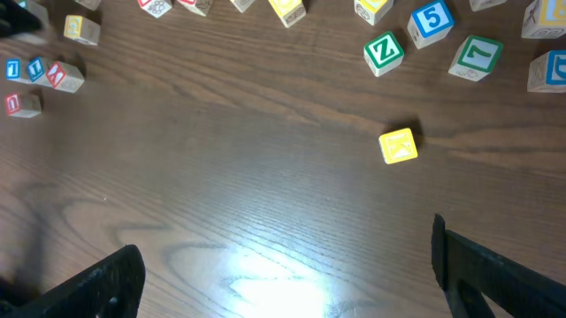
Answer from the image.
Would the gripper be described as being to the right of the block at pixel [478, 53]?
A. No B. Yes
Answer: A. No
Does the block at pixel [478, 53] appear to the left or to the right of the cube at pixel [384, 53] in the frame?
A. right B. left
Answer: A. right
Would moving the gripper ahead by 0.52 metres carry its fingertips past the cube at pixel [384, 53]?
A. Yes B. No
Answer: A. Yes
